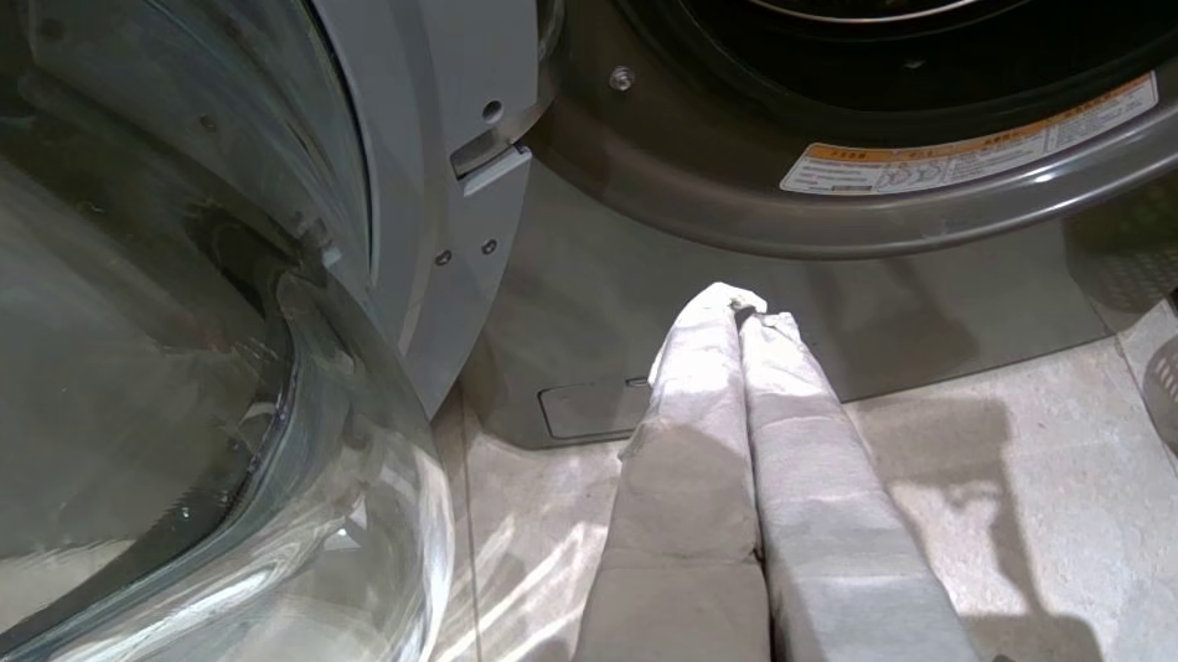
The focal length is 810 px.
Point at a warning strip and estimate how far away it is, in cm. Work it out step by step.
Pixel: (971, 151)
Endpoints: (780, 186), (1153, 107)
Apparent span = √((1153 - 780)² + (186 - 107)²) = 381 px
True span ≈ 24.4 cm
Distance from the camera = focal length × true span / apparent span = 810 × 24.4 / 381 = 51.9 cm
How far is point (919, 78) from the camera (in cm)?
49.8
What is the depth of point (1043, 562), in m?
0.753
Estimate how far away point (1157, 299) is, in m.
0.750
